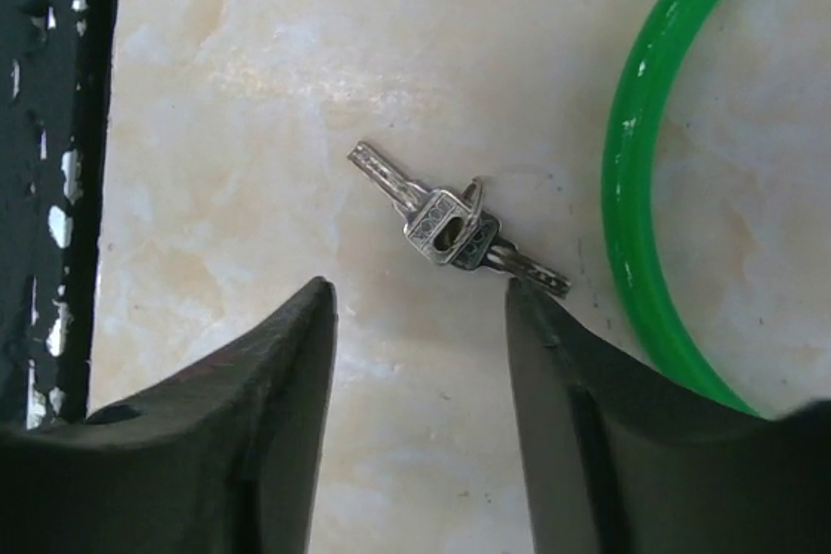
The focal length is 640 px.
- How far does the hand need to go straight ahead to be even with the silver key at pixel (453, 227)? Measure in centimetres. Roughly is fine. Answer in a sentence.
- The along-axis distance from the fingertips to the silver key at pixel (453, 227) works out to 3 cm.
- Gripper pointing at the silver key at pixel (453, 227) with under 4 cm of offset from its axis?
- Yep
